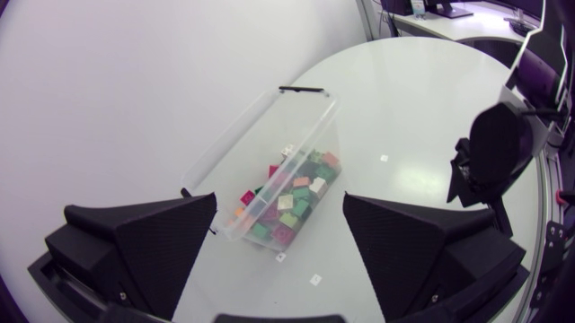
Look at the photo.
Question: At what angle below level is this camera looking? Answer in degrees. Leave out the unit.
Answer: 44

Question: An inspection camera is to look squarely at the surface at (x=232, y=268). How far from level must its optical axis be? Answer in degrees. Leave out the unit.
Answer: 90

